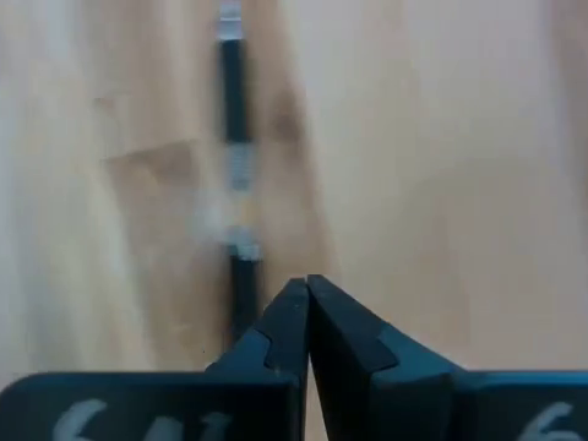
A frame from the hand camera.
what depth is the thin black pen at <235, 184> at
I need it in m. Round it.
0.16 metres
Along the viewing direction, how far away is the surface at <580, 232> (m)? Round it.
0.14 metres
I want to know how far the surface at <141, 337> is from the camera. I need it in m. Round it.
0.16 metres
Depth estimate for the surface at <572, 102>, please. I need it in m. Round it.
0.14 metres
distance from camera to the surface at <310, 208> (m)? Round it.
0.15 metres
